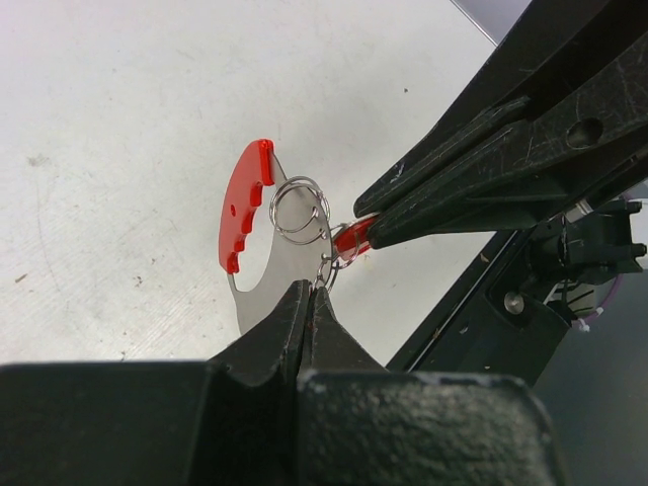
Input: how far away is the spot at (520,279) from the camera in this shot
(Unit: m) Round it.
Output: 0.53
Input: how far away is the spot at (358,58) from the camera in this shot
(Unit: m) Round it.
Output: 0.56
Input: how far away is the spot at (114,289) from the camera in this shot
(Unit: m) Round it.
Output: 0.42
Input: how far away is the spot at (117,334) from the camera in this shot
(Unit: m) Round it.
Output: 0.41
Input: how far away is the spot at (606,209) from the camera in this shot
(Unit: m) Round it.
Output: 0.42
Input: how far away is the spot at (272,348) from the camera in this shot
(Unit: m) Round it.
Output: 0.09
